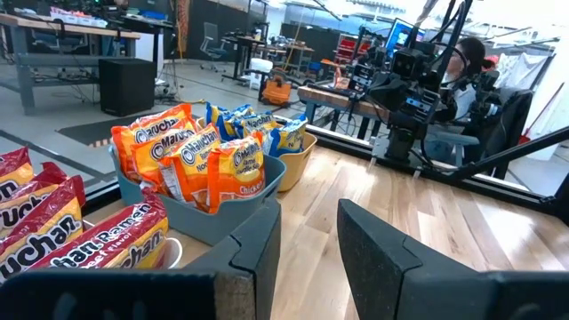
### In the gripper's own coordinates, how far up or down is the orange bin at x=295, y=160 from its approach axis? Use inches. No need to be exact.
The gripper should go 4 in down.

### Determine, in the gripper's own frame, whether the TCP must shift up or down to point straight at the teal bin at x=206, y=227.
You'd move down.

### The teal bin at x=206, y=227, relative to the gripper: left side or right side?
From what I can see, left.

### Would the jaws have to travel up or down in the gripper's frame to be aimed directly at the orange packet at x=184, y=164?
You'd move down.

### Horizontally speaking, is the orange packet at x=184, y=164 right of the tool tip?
No

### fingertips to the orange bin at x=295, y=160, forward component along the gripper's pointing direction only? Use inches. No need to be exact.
Roughly 13 in ahead of the tips.

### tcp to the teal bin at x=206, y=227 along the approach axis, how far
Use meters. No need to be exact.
About 0.19 m, forward only.

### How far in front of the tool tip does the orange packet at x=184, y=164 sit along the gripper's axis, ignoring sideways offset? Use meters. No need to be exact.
I'd say 0.20 m.

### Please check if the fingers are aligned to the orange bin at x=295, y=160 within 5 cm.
No

